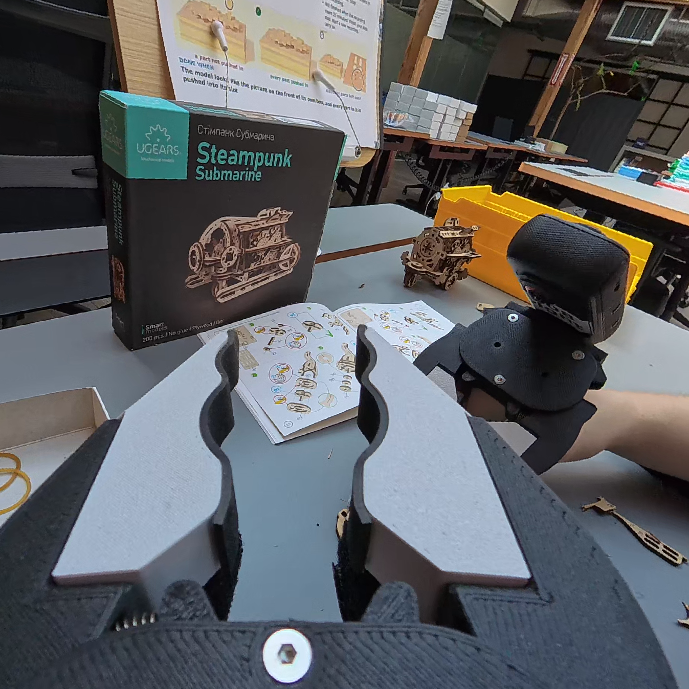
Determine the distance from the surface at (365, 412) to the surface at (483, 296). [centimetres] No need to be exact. It's about 56 centimetres.
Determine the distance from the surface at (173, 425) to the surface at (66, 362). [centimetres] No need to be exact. It's about 26 centimetres.
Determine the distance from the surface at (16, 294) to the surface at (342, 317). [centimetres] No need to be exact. It's about 30 centimetres.
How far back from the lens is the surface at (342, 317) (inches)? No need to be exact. It's roughly 18 inches from the lens.
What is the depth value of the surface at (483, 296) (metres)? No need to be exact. That's 0.63 metres.
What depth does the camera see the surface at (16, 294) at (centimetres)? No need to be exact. Maybe 33 centimetres.
